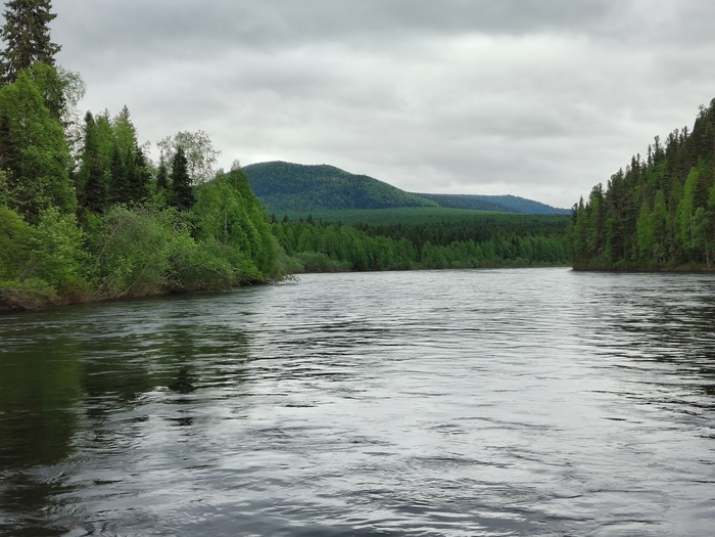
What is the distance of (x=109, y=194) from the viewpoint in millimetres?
76688

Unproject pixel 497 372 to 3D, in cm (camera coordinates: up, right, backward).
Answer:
(-298, 402, -2131)

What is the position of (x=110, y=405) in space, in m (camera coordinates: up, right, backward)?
(-3.10, -5.58, -16.88)

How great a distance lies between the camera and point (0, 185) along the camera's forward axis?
176 ft

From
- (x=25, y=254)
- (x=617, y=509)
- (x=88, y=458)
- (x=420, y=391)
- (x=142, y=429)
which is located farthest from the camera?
(x=25, y=254)

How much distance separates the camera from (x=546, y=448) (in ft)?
41.0

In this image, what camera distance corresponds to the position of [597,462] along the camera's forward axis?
1159 cm

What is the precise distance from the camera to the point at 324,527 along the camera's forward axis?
29.2ft

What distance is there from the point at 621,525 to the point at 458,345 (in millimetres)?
20015

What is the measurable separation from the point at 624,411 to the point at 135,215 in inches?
2173

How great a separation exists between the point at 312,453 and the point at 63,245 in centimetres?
4424

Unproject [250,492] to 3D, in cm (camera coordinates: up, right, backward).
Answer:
(-308, -147, -1027)

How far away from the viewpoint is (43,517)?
9.23m

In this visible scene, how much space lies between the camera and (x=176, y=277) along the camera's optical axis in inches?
2960

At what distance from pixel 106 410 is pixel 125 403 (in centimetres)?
87

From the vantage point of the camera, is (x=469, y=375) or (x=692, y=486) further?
(x=469, y=375)

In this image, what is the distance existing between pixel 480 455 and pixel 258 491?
3768 mm

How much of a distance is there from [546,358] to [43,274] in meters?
40.1

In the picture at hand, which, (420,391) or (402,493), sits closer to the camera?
(402,493)

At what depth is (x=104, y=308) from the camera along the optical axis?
172ft

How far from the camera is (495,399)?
17.1 meters

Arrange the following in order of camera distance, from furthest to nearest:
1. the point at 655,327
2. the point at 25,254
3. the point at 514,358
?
the point at 25,254 > the point at 655,327 > the point at 514,358

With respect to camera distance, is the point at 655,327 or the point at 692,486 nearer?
the point at 692,486
